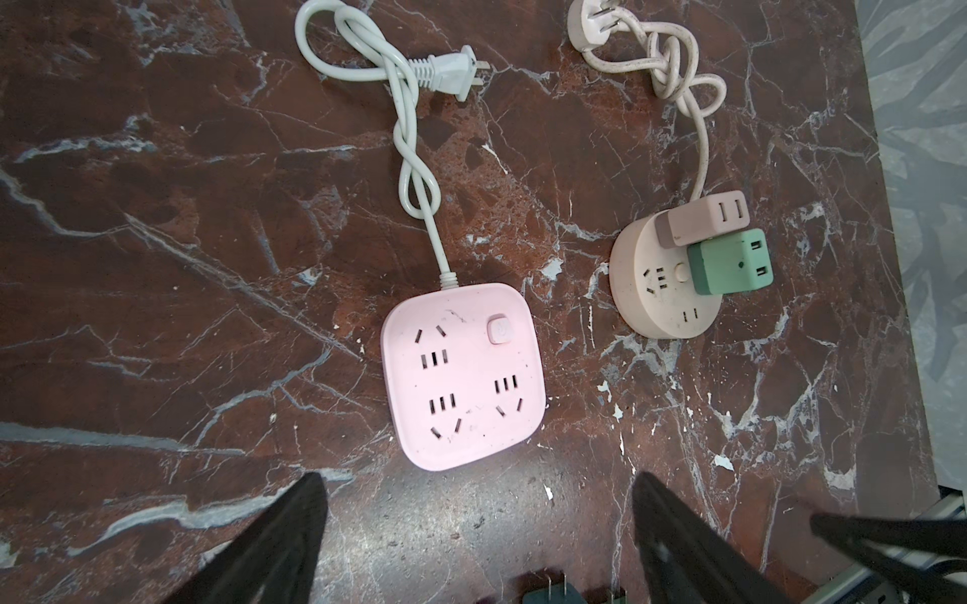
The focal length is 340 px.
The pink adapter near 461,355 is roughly 98 millimetres across.
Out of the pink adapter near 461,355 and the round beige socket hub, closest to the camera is the pink adapter.
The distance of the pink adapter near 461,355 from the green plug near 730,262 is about 210 millimetres.
